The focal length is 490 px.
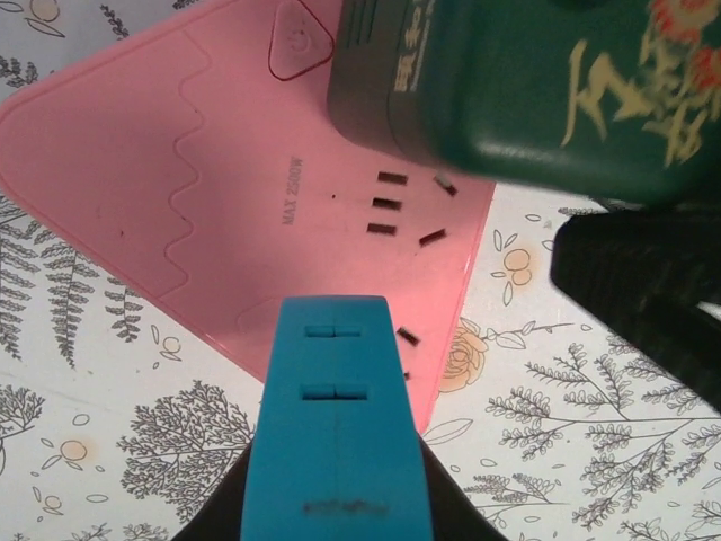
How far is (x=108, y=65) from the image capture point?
0.091m

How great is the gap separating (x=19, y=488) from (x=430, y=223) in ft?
0.587

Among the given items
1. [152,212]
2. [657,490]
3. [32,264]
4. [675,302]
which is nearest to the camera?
[675,302]

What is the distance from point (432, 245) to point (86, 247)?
0.079 metres

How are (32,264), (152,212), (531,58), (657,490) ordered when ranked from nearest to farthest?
(531,58) → (152,212) → (32,264) → (657,490)

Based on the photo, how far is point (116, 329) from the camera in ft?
0.514

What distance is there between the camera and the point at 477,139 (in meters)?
0.058

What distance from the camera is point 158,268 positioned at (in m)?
0.107

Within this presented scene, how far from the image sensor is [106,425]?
167mm

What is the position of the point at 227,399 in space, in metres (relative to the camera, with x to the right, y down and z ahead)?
(-0.048, 0.046, 0.171)

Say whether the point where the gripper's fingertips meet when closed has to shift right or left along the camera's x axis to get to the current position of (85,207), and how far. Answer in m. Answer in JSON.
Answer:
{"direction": "left", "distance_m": 0.053}

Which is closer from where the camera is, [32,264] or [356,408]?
[356,408]

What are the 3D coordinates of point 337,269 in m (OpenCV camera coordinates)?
(-0.006, 0.000, 0.117)

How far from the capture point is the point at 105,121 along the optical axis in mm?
94

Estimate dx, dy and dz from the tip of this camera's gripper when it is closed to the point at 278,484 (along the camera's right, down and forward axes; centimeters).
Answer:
(-0.4, -1.0, -4.0)

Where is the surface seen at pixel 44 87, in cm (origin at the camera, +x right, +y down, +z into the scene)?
(-6.1, -3.6, 9.0)

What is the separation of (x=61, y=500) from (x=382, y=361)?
172mm

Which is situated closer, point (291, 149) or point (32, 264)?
point (291, 149)

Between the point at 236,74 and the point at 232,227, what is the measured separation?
32mm

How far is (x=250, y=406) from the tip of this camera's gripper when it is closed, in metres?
0.086

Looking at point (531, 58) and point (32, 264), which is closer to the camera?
point (531, 58)

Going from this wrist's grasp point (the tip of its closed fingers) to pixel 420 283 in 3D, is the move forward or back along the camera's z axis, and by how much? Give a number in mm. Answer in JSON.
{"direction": "forward", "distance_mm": 30}

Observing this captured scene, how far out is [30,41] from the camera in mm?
127

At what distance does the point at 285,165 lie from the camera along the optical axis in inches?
4.16

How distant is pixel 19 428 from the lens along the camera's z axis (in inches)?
6.44

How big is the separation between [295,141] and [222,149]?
0.016 metres

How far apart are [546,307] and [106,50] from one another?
153mm
